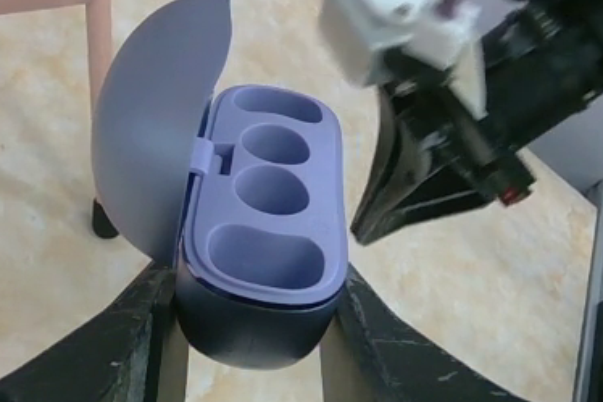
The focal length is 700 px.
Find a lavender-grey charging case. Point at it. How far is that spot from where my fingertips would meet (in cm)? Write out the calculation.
Where the fingertips would meet: pixel (251, 275), depth ≈ 14.9 cm
Lavender-grey charging case: pixel (218, 171), depth ≈ 12.1 cm
Forward = object depth − fingertip depth = 12.1 − 14.9 = -2.8 cm
Right of the fingertips ≈ -0.6 cm
Down from the fingertips ≈ -2.1 cm
Distance = √(forward² + right² + down²) = √((-2.8)² + (-0.6)² + (-2.1)²) = 3.6 cm
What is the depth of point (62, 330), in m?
0.397
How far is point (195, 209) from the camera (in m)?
0.113
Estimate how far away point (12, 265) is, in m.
0.405
